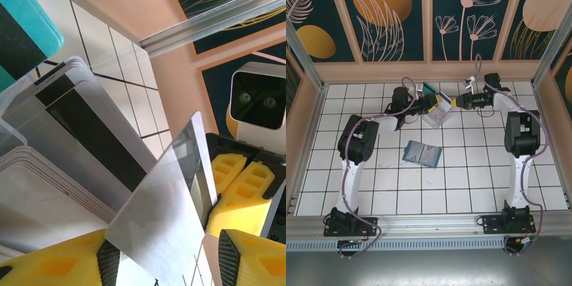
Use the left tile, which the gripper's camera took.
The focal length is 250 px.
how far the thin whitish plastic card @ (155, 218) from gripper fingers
around 0.012 m
